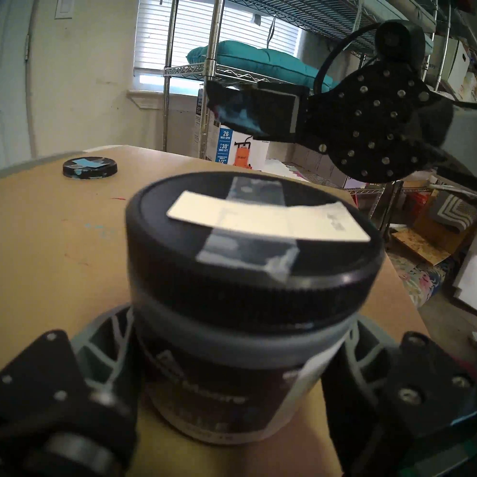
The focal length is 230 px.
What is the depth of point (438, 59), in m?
1.000
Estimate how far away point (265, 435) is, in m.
0.078
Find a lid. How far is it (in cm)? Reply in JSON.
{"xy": [80, 168], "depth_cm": 27.7}
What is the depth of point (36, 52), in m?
0.622
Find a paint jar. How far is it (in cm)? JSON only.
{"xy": [242, 312], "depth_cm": 4.5}
